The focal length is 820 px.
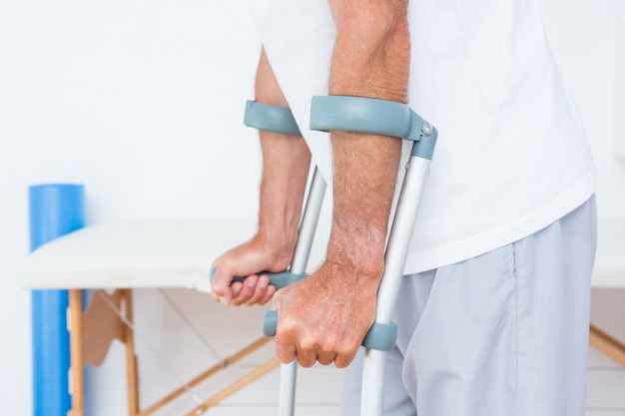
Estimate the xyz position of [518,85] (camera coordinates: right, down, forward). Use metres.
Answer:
(0.22, -0.13, 0.88)

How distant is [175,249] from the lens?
6.18ft

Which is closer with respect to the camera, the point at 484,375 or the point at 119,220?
the point at 484,375

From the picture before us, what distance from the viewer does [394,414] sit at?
110 cm

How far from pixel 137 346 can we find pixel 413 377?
1.78 m

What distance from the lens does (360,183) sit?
803 mm

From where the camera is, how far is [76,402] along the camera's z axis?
204 centimetres

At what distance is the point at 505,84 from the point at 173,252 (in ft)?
3.73

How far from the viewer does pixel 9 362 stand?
104 inches

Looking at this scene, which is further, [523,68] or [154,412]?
[154,412]

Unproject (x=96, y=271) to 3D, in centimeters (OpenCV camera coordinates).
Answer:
(-48, 14, 182)

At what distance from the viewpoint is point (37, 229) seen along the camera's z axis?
2.26 meters

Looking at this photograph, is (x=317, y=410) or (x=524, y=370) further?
(x=317, y=410)

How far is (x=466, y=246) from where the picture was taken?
881 millimetres

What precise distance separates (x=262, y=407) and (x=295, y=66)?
187cm

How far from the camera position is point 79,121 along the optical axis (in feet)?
8.25

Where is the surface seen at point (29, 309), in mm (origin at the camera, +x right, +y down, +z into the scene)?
(-891, 321, 2592)

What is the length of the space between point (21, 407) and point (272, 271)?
6.01 feet

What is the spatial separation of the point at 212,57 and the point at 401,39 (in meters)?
1.71

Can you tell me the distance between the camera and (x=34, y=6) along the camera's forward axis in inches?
98.5

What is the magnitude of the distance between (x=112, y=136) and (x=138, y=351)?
2.25 ft
